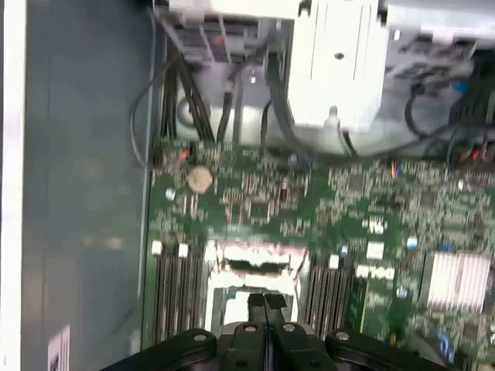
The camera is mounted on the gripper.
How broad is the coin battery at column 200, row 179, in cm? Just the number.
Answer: 2.2
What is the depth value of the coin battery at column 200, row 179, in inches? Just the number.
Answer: 9.5
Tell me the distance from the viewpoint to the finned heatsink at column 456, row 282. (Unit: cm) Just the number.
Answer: 24.4
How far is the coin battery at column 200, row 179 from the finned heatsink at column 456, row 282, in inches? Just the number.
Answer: 8.7
